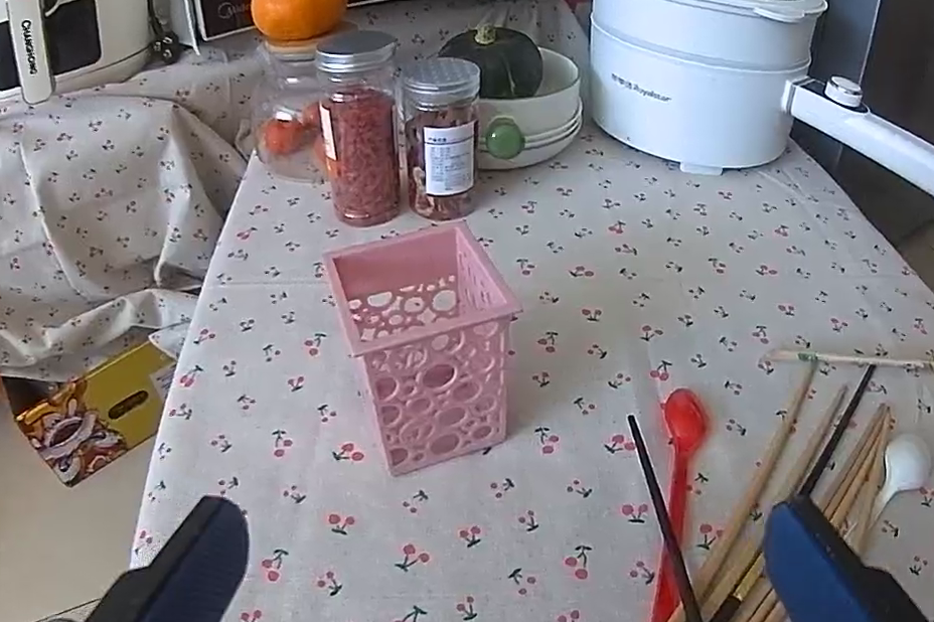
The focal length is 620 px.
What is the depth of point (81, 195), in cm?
51.7
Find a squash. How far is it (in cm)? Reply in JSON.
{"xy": [510, 61], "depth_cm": 51.0}
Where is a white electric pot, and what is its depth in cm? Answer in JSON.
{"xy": [701, 52], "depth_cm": 46.8}
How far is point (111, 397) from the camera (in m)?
0.62
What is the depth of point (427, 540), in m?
0.29
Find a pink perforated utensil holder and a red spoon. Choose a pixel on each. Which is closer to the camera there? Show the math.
Pink perforated utensil holder: pixel (438, 383), depth ≈ 29.0 cm
Red spoon: pixel (683, 411), depth ≈ 34.5 cm
Comparison: 29.0 < 34.5
Answer: pink perforated utensil holder
